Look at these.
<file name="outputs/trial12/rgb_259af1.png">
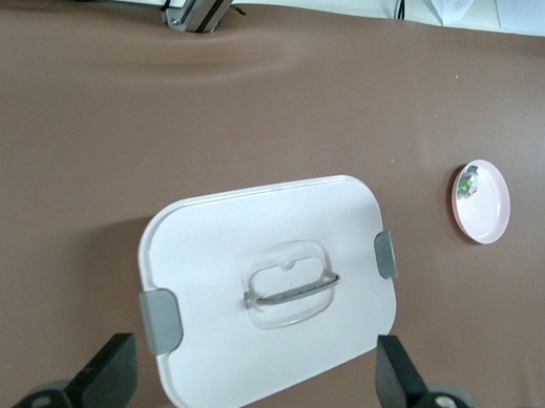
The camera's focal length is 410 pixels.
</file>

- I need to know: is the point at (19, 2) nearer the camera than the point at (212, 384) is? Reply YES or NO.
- NO
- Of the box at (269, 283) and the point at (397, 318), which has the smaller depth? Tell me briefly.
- the box at (269, 283)
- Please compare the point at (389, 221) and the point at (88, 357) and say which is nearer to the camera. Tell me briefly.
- The point at (88, 357), by the look of it.
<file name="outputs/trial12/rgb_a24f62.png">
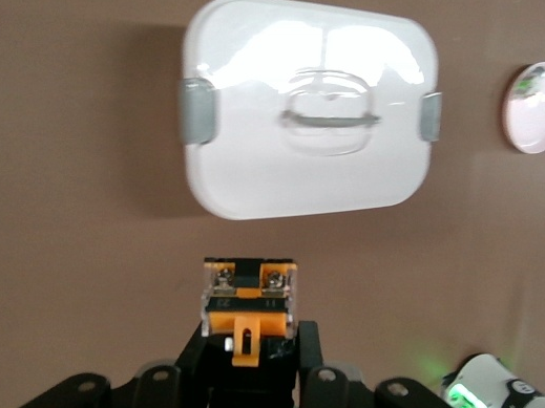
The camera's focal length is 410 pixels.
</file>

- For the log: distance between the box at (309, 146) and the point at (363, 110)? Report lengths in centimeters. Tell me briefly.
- My estimate is 8.6 cm.
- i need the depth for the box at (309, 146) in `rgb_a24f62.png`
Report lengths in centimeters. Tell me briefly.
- The depth is 47.4 cm.
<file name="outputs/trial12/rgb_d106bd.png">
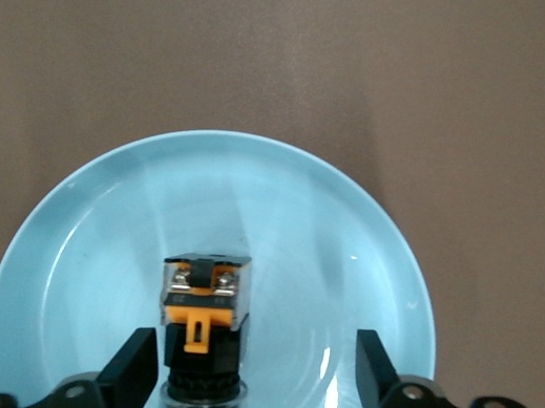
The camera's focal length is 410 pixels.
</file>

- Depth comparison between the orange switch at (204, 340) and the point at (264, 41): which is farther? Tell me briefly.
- I'd go with the point at (264, 41).
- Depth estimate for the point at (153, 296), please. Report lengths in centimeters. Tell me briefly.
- 18.3 cm.
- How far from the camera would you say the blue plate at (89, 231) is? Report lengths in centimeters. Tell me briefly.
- 17.7 cm from the camera.
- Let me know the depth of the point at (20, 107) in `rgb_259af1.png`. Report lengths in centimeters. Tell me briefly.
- The depth is 51.0 cm.
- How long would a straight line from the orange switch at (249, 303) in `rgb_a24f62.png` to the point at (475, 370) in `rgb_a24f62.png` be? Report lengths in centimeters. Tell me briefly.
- Estimated: 96.3 cm.
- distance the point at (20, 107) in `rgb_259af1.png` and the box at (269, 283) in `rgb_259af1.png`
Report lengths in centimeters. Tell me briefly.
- My estimate is 37.8 cm.
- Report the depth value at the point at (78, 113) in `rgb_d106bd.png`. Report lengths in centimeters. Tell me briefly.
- Maybe 18.0 cm.
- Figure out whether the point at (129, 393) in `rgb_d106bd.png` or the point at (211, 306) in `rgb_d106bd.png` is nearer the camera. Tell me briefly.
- The point at (129, 393) in `rgb_d106bd.png`, by the look of it.
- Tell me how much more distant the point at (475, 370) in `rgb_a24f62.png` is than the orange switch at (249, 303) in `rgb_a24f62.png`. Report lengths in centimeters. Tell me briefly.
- Close to 77.0 cm.
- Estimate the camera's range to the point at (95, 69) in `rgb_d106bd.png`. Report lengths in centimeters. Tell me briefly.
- 17.8 cm from the camera.
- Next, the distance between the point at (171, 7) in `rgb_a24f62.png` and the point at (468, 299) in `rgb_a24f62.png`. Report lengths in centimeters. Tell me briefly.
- I get 80.4 cm.
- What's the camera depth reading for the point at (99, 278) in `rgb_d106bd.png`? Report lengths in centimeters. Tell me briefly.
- That's 18.2 cm.
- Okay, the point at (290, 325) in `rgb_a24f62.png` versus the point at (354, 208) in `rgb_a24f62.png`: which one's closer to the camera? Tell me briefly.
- It looks like the point at (290, 325) in `rgb_a24f62.png` is nearer.
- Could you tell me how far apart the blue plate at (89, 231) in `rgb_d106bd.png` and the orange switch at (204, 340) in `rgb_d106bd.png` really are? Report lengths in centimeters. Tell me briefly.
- About 7.1 cm, straight-line.
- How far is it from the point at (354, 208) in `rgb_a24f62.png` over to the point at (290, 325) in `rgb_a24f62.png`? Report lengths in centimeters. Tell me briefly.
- That's roughly 40.4 cm.
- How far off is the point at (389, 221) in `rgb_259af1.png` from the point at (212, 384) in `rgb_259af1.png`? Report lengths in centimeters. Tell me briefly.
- My estimate is 46.6 cm.
